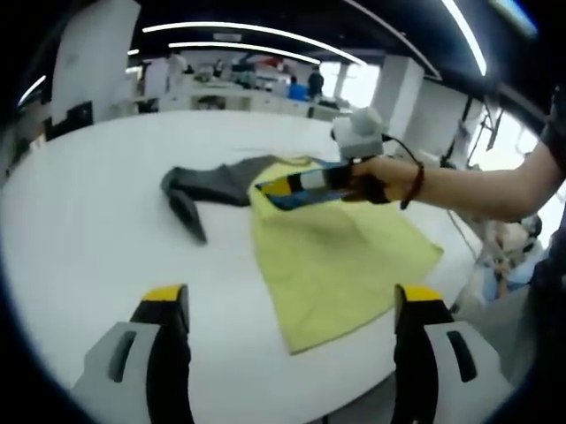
Estimate depth: point (321, 329).
Answer: 17.5 cm
Tell me if point (400, 186) is beyond 14 cm from the camera.
Answer: Yes
Compute the norm of the vector from point (350, 320) to point (202, 209).
Answer: 27.0 cm
Does point (327, 52) or point (271, 181) sit farther from the camera?
Answer: Point (327, 52)
From the camera's point of view, is point (350, 320) or point (148, 141) farther away?
Answer: Point (148, 141)
